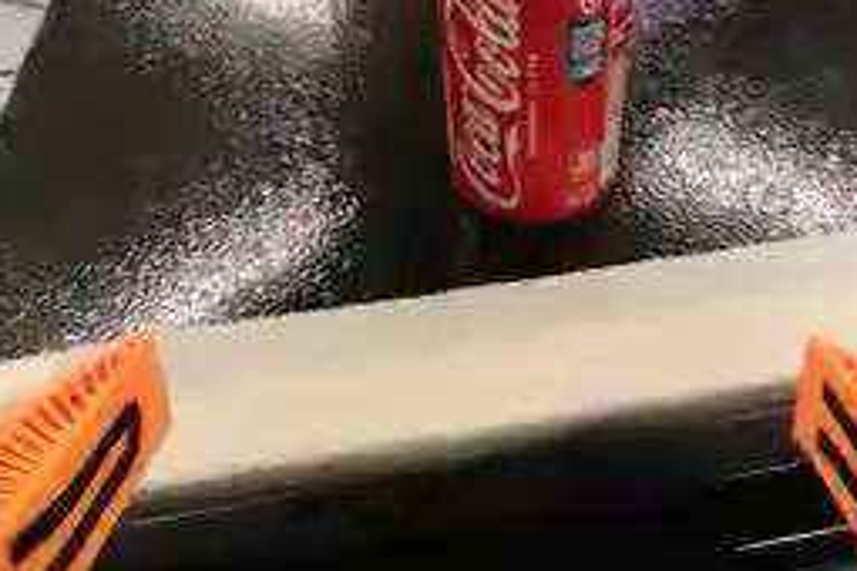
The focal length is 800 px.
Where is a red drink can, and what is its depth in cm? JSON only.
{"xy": [532, 45], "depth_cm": 22.3}
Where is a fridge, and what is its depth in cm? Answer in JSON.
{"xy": [159, 109], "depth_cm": 33.4}
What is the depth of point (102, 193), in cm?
29.8
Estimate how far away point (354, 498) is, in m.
0.213
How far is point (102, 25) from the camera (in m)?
0.387
